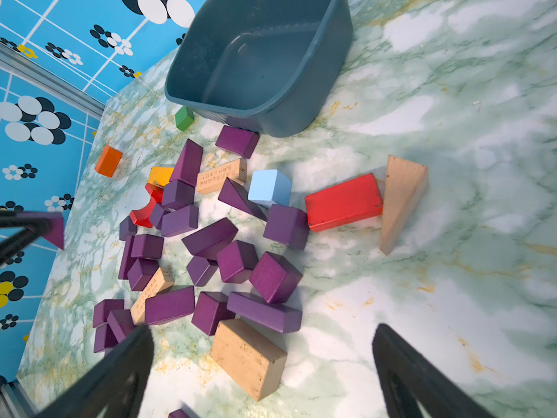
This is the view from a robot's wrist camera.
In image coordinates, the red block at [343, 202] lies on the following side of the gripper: right.
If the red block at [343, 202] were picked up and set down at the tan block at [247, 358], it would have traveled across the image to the left.
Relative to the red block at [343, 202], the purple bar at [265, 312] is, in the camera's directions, 0.06 metres to the left, 0.08 metres down and 0.01 metres back.
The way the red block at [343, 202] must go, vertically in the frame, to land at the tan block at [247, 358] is down.
